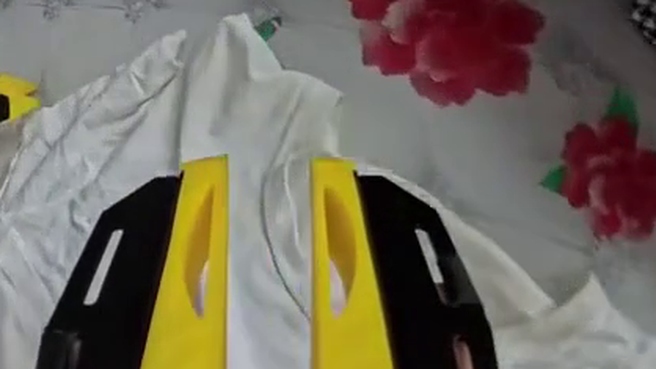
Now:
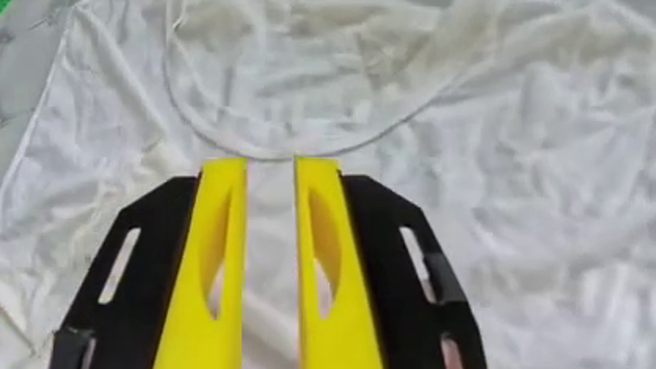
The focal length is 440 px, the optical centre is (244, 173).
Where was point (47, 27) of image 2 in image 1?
[122, 18]
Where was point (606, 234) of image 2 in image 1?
out of view
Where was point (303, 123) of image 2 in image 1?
hidden
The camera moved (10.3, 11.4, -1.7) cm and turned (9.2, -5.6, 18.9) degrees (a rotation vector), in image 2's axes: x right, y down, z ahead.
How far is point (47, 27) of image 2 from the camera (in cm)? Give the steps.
Same point in image 1: (122, 18)
Lens distortion: too large to triangulate
Estimated depth ≈ 41.8 cm
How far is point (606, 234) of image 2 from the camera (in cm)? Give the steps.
Same point in image 1: out of view, so can't triangulate
Estimated depth ≈ 14.2 cm
